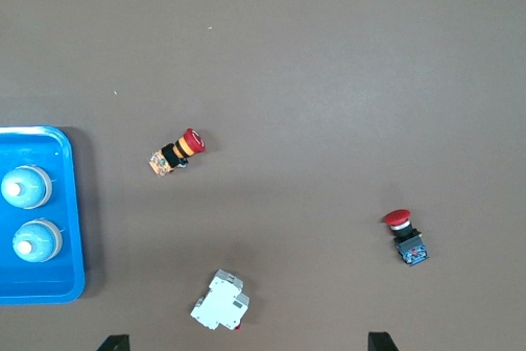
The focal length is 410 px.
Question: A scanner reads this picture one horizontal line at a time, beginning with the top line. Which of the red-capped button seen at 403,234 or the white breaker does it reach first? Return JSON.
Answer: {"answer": "the red-capped button"}

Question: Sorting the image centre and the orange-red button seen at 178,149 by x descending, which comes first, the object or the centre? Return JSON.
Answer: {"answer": "the centre"}

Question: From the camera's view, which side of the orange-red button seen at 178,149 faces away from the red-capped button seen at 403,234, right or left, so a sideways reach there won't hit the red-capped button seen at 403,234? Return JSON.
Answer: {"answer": "left"}

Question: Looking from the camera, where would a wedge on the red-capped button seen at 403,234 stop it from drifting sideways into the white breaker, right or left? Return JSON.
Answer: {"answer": "left"}

